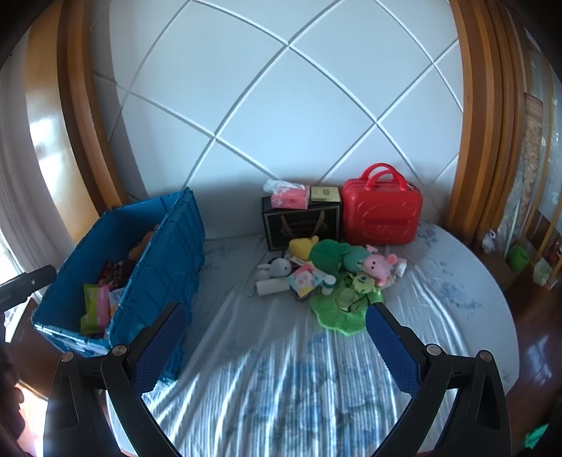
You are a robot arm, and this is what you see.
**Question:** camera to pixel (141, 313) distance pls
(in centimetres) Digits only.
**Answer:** 32.8

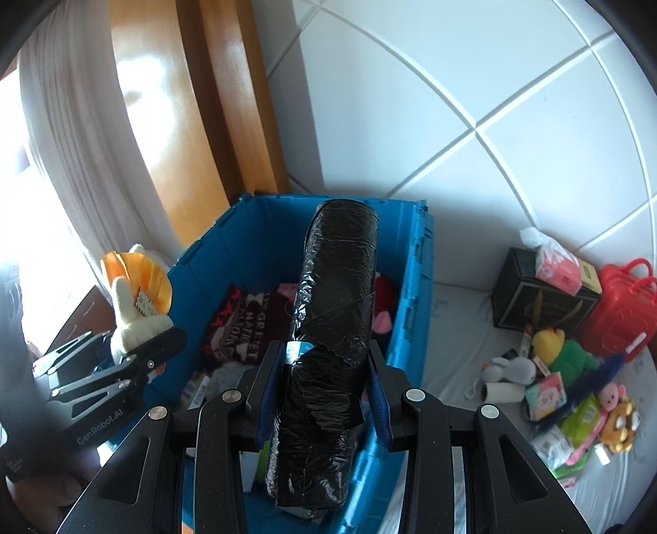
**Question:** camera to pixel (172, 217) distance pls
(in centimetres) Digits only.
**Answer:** 68.5

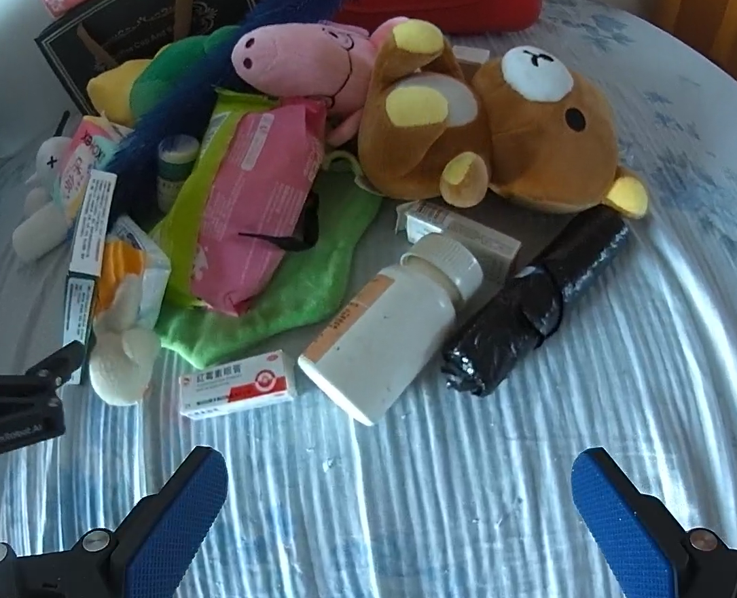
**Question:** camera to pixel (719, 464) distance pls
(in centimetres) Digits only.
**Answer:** 16.9

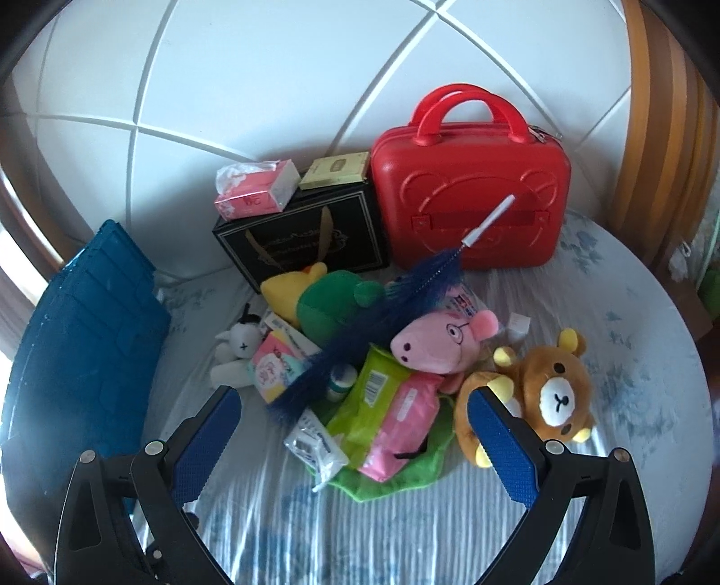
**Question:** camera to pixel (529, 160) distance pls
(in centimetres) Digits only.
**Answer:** 26.7

